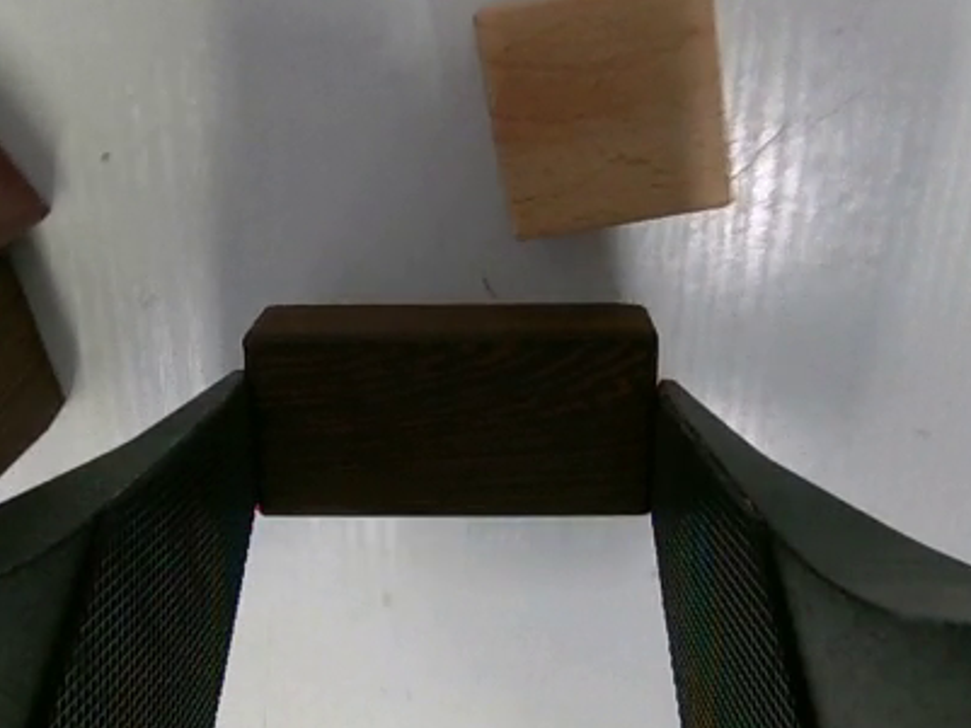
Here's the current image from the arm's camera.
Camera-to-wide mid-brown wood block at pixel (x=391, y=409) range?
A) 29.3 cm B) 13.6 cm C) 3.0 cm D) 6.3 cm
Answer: B) 13.6 cm
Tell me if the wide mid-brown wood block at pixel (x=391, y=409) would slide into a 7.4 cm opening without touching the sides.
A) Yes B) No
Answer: A) Yes
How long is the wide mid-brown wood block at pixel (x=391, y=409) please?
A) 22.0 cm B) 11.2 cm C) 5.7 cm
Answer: C) 5.7 cm
